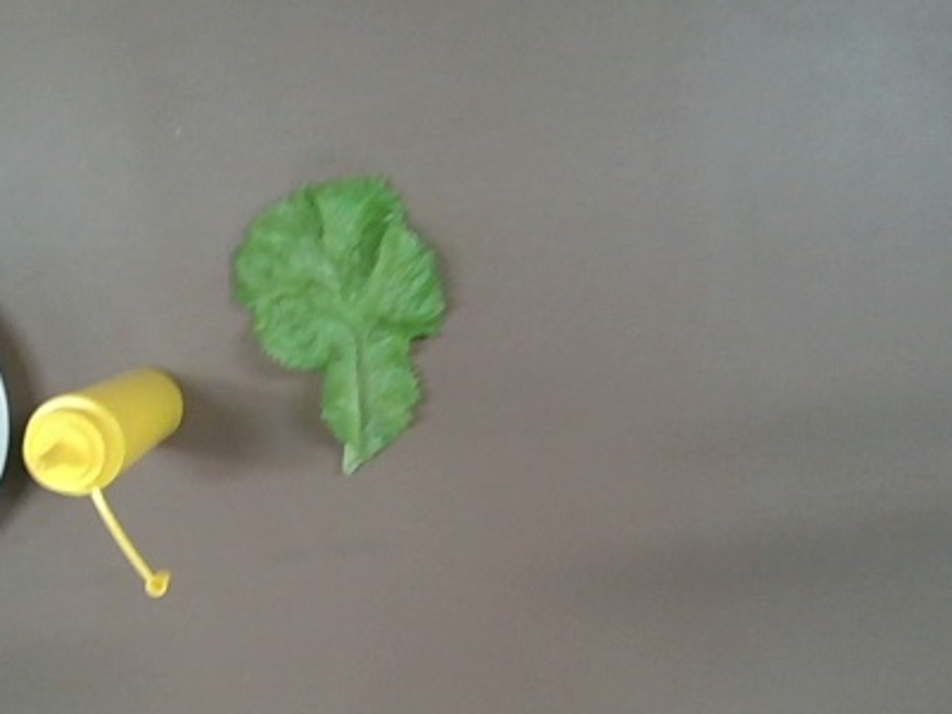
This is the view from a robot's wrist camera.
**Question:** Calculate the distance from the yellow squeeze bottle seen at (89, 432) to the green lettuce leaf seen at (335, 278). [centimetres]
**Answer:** 18.2 cm.

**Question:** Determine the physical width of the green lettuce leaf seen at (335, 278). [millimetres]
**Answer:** 111 mm.

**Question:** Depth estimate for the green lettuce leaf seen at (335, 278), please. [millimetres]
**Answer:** 541 mm.

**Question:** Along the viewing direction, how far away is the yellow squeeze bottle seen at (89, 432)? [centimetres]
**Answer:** 43.6 cm.

